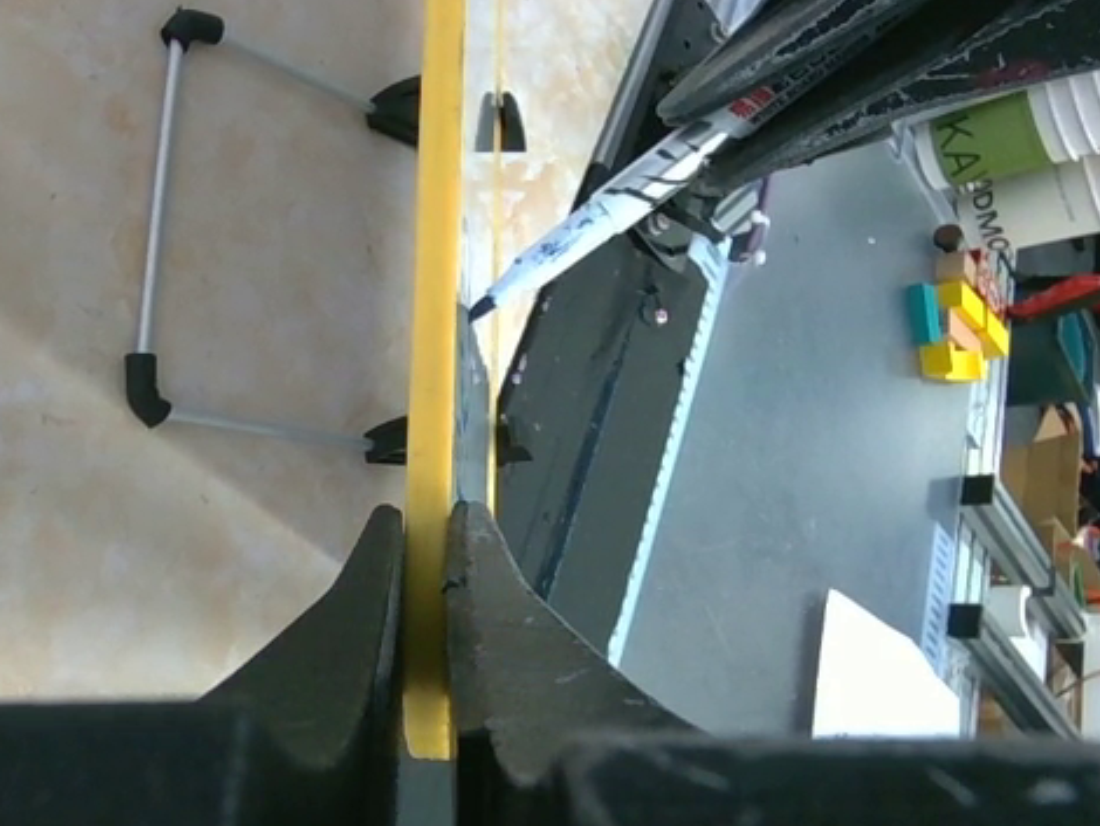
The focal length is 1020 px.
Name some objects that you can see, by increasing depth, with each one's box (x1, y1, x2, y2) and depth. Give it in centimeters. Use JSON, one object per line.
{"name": "white paper sheet", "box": [812, 590, 962, 737], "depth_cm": 68.2}
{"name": "yellow block", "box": [920, 342, 985, 381], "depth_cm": 83.5}
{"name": "cardboard box", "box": [1002, 409, 1084, 534], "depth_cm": 100.2}

